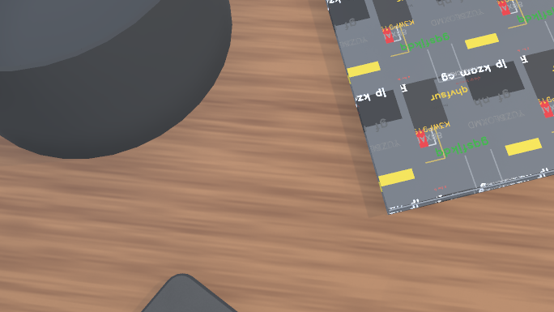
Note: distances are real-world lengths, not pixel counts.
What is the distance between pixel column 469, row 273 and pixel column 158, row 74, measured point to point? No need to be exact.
The distance is about 9in.
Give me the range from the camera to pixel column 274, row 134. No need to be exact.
About 20in.
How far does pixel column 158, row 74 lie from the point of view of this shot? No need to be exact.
Its depth is about 18in.
